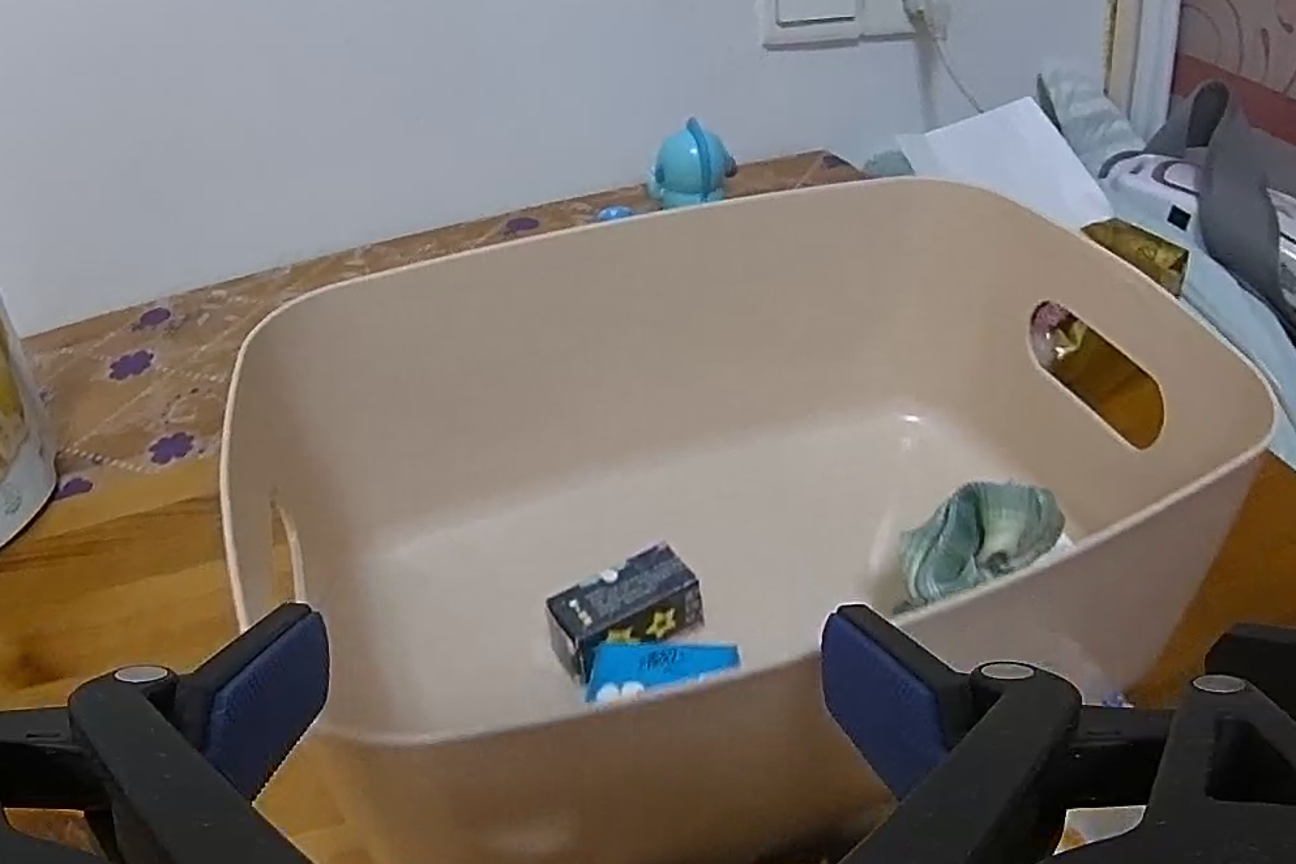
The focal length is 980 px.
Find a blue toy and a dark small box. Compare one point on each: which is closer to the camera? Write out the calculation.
Blue toy: pixel (691, 166), depth ≈ 58.8 cm
Dark small box: pixel (624, 606), depth ≈ 32.3 cm
Compare the depths: 32.3 < 58.8
Closer to the camera: dark small box
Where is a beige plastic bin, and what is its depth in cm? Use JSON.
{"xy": [448, 370], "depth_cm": 36.1}
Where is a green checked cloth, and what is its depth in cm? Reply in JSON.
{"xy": [976, 533], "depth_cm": 28.5}
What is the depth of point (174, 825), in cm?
6.9
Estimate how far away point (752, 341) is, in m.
0.394
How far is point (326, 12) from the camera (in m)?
0.557
